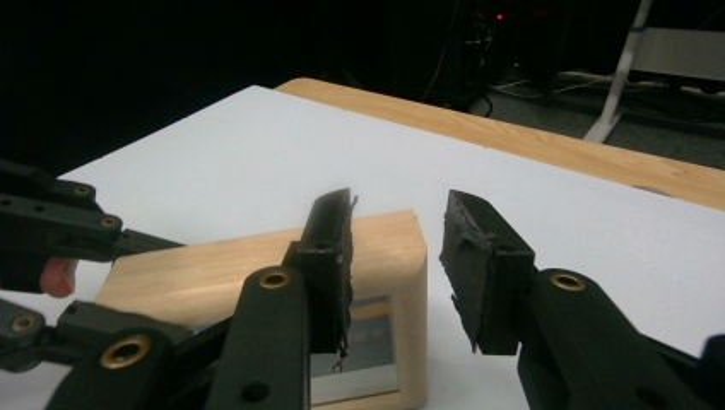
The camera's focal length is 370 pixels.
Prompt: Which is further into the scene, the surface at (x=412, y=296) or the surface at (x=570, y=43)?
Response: the surface at (x=570, y=43)

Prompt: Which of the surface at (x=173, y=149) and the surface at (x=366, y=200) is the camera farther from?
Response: the surface at (x=173, y=149)

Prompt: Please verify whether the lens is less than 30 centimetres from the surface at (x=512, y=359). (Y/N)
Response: Y

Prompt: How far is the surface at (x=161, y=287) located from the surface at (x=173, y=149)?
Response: approximately 39.0 centimetres

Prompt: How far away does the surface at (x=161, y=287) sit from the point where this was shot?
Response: approximately 13.0 centimetres

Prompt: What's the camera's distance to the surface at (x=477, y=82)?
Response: approximately 181.4 centimetres

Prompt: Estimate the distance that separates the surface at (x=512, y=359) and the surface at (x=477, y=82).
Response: approximately 180.2 centimetres

